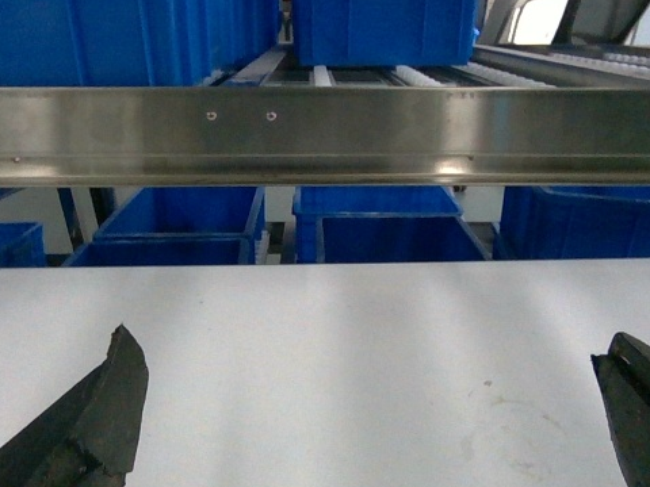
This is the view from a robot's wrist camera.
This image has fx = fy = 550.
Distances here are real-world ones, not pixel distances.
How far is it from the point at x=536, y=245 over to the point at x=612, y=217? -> Approx. 12.2 cm
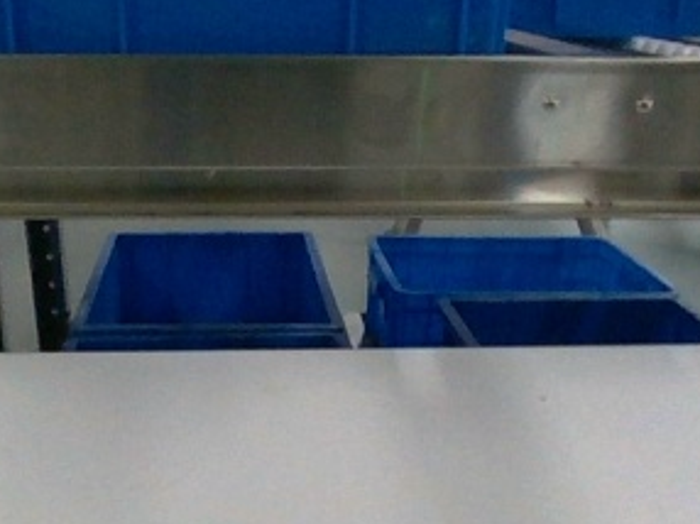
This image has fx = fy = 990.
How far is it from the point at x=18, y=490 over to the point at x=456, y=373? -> Approx. 27.6 cm
